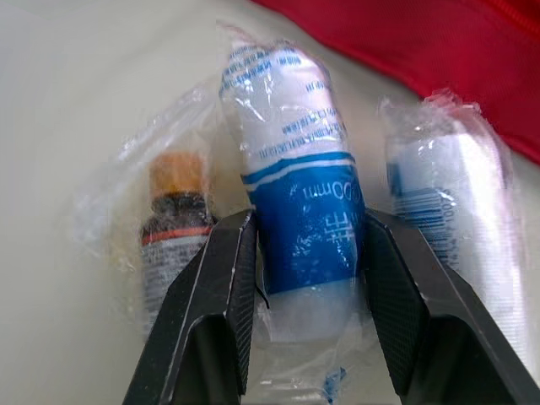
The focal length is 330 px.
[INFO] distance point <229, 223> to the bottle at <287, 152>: 24mm
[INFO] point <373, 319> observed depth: 81mm
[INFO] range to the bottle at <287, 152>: 87mm
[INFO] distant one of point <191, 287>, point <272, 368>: Point <272, 368>
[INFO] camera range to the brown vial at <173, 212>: 103mm
